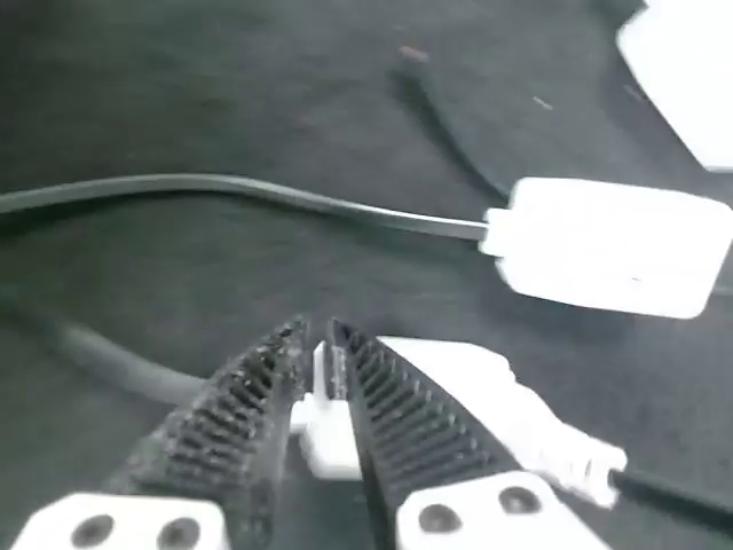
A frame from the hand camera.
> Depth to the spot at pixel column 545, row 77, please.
Depth: 14.5 cm.
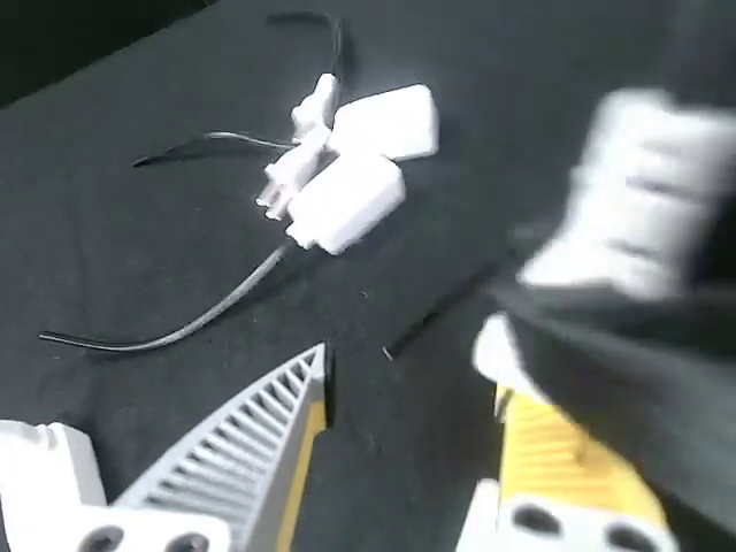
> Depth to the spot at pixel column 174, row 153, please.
Depth: 33.3 cm.
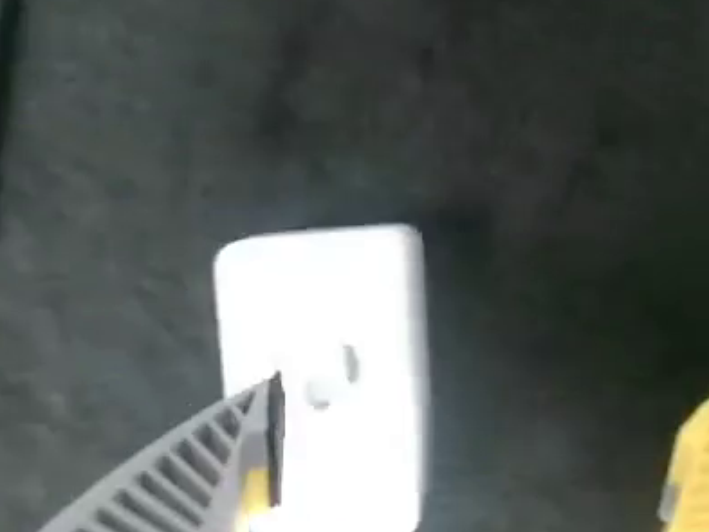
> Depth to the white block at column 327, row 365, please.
Depth: 13.0 cm.
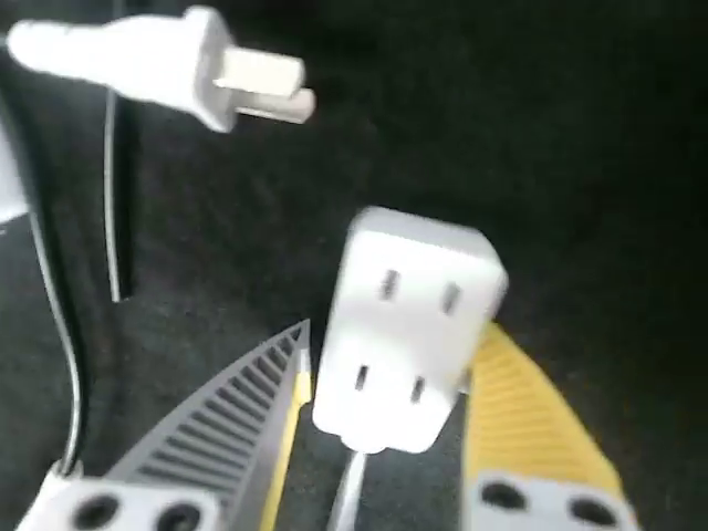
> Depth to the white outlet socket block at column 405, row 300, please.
Depth: 9.5 cm.
